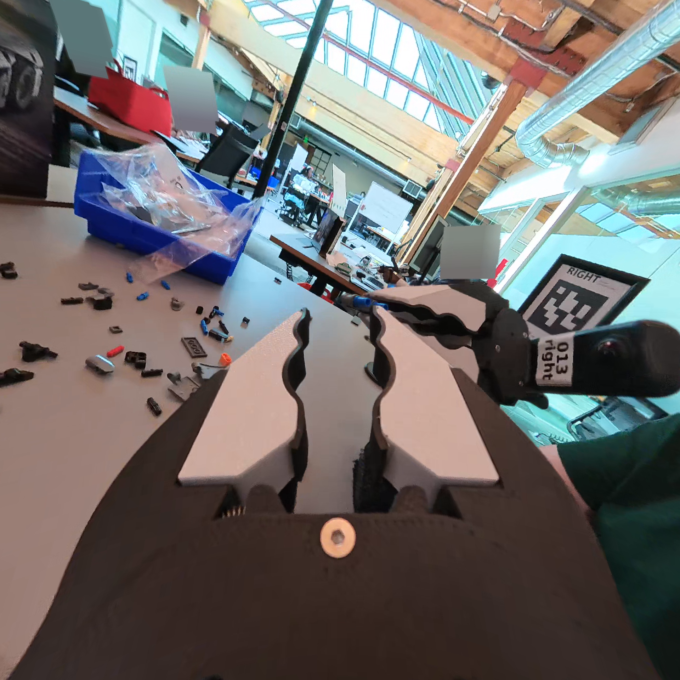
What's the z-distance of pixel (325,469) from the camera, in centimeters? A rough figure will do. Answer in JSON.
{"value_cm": 26}
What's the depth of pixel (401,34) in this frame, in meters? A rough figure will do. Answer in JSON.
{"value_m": 4.41}
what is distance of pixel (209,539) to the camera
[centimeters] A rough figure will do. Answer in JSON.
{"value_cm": 5}
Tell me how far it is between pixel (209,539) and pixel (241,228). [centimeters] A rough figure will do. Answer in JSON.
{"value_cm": 44}
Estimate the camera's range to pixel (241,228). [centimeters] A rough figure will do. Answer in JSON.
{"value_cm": 42}
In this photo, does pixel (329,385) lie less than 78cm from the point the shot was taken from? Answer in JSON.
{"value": true}
